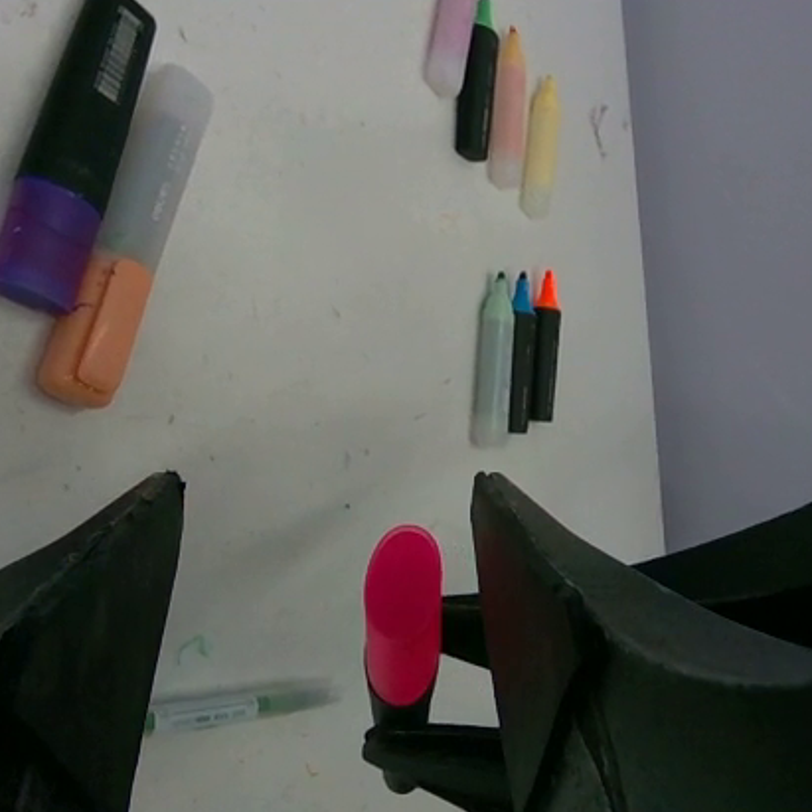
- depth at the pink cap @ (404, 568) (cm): 16.0
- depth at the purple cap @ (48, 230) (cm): 21.5
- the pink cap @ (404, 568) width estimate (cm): 1.6
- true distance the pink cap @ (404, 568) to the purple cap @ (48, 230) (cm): 13.8
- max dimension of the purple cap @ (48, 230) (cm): 3.4
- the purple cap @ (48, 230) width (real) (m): 0.024
